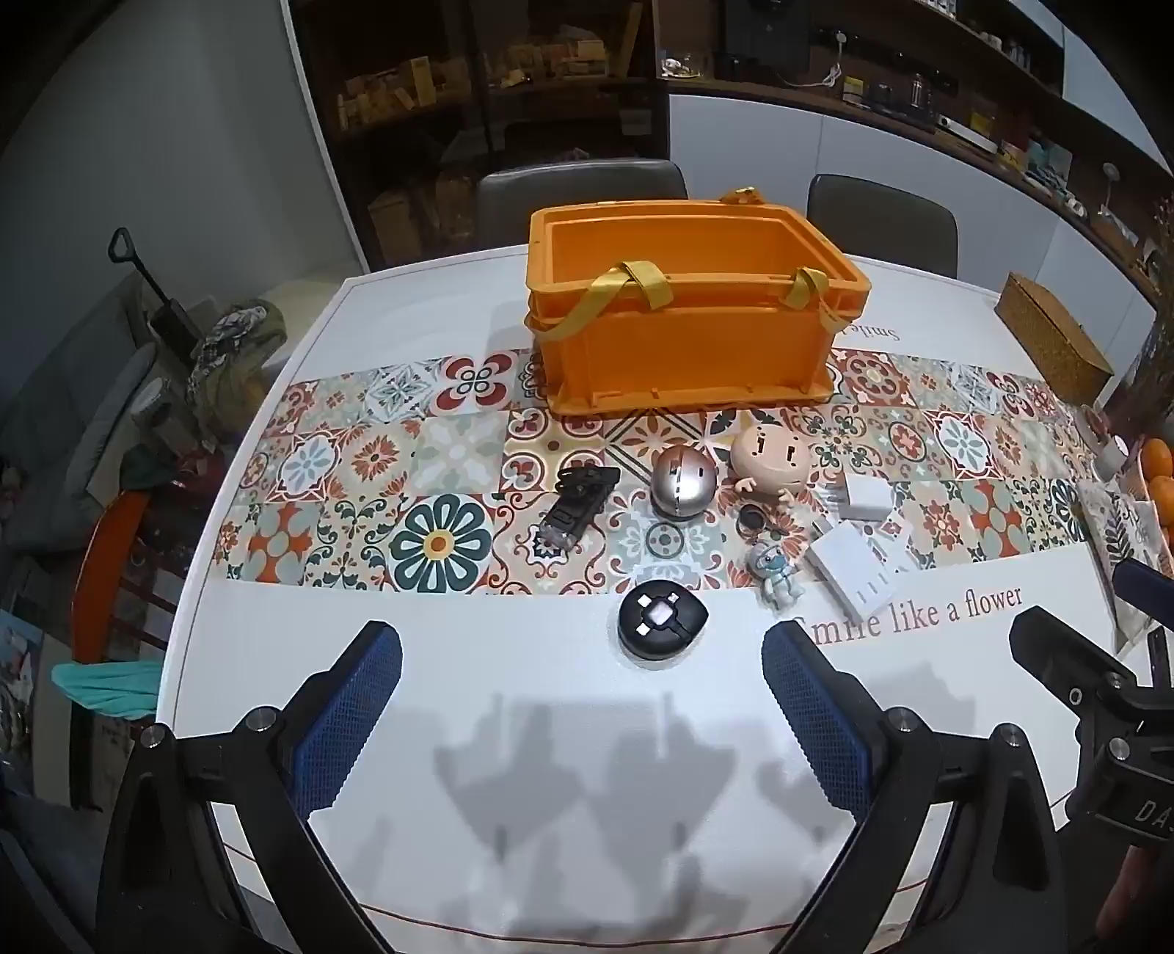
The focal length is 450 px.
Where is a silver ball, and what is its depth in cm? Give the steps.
Location: (684, 483)
Edge pixels: (651, 482), (717, 482)
Apparent size = 717 - 651 = 66 px
Actual size ≈ 5.3 cm
Depth = focal length * actual size / apparent size = 450 * 5.3 / 66 = 36.1 cm
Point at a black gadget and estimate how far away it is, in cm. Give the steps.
Location: (577, 507)
Edge pixels: (560, 551), (593, 464)
Apparent size = sqrt((593 - 560)^2 + (551 - 464)^2) = 93 px
Actual size ≈ 7.1 cm
Depth = focal length * actual size / apparent size = 450 * 7.1 / 93 = 34.4 cm
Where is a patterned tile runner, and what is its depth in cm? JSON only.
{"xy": [331, 470], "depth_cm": 42.0}
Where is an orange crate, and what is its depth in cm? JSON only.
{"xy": [683, 323], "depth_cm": 33.7}
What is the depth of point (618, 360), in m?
0.38
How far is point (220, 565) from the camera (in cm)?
36.5
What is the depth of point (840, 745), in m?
0.07
